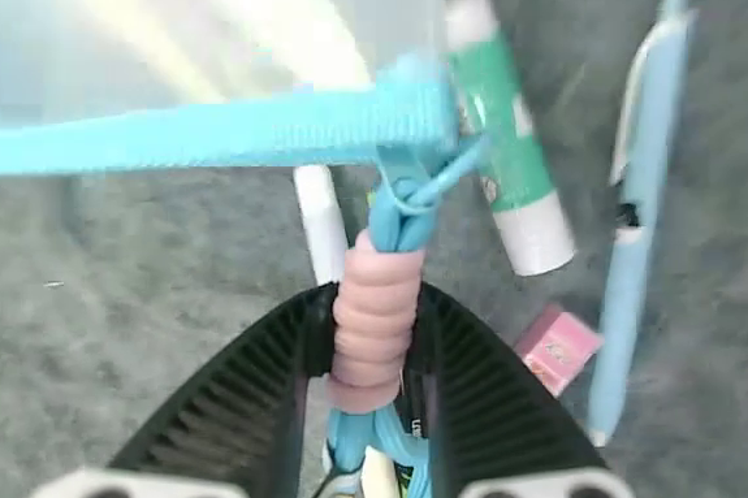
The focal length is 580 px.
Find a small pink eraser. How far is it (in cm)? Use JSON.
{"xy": [558, 349], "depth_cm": 18.4}
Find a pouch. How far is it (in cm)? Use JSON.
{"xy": [213, 14], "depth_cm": 17.4}
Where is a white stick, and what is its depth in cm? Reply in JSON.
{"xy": [320, 221], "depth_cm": 18.2}
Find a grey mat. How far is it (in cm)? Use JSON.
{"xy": [138, 273], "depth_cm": 19.2}
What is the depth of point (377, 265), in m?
0.114
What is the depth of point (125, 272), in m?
0.192
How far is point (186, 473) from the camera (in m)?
0.078
